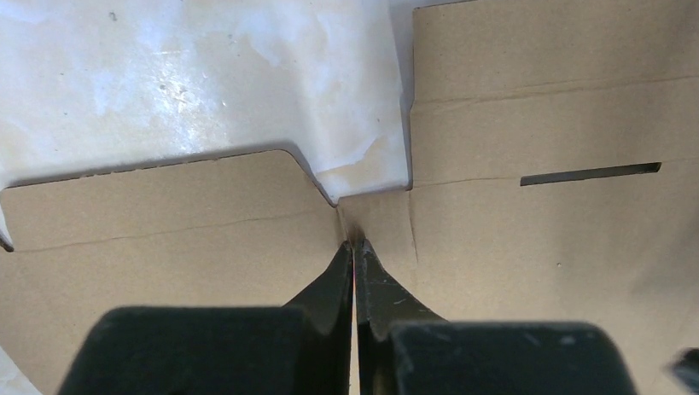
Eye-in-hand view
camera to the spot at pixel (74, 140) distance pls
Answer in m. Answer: The camera sees the spot at pixel (74, 140) at a depth of 0.128 meters.
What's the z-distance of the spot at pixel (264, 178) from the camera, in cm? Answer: Relative to the camera, the spot at pixel (264, 178) sits at a depth of 13.6 centimeters.
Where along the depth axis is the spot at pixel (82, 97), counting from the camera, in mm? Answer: Measured from the camera, the spot at pixel (82, 97) is 121 millimeters away.
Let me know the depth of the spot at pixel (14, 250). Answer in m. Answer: Along the camera's viewing axis, the spot at pixel (14, 250) is 0.150 meters out.
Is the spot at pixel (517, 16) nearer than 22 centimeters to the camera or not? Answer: yes
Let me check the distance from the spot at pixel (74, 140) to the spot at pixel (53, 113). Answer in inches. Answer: The Euclidean distance from the spot at pixel (74, 140) to the spot at pixel (53, 113) measures 0.4 inches.
